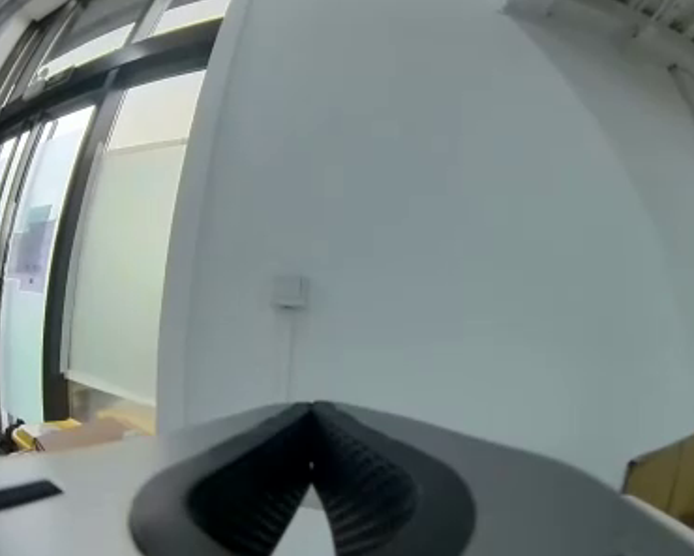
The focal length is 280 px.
> Say whether the spot at (x=143, y=213) sits closer to the lens than the spot at (x=473, y=331) does. Yes or no?
No.
> What is the direct line distance between the spot at (x=473, y=331) and the spot at (x=143, y=213) in cm? Leave out the unit.
134.1
> How far off is the spot at (x=518, y=267) from whoever took this picture in cm? Leave out the unit.
70.1
> Distance of the spot at (x=248, y=292) from the lens in cm? Leave out the unit.
70.4
> What is the distance between the spot at (x=396, y=275) and the spot at (x=451, y=299), measured point to point in cm? Leave out the unit.
14.9
> Camera distance of the spot at (x=451, y=299) in cm? Leave out the unit.
69.5
> Between the spot at (x=518, y=267) and the spot at (x=531, y=438), what's the distance in cm? Leave out the unit.
45.5
> what depth is the spot at (x=531, y=438) at
Answer in cm. Leave out the unit.
64.4
